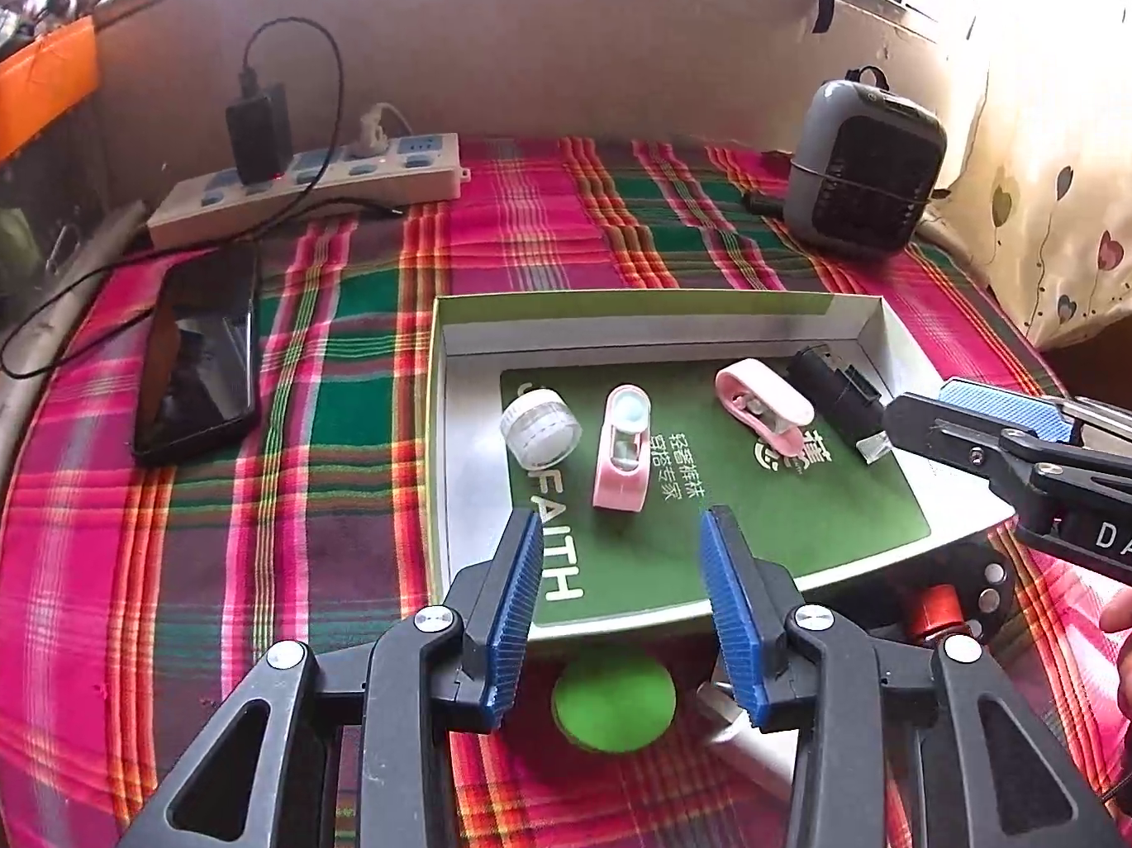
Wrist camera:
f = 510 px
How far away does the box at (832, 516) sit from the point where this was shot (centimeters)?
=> 20 centimeters.
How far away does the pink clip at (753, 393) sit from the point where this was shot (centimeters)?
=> 21 centimeters.
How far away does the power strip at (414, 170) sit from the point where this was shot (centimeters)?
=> 31 centimeters.
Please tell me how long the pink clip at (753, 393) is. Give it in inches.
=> 2 inches.
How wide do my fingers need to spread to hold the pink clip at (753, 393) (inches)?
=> 1 inch.
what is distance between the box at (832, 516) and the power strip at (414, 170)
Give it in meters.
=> 0.33 meters.
